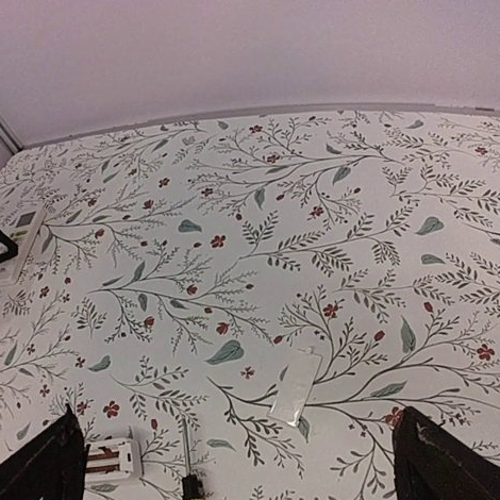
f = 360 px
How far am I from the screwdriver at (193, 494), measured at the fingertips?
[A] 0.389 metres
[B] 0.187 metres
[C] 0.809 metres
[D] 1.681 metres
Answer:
[B]
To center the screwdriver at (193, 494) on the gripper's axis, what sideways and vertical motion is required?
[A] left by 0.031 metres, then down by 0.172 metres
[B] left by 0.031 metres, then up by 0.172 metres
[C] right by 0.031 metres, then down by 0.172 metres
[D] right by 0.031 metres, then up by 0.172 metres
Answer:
[A]
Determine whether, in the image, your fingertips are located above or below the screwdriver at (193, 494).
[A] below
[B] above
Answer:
[B]
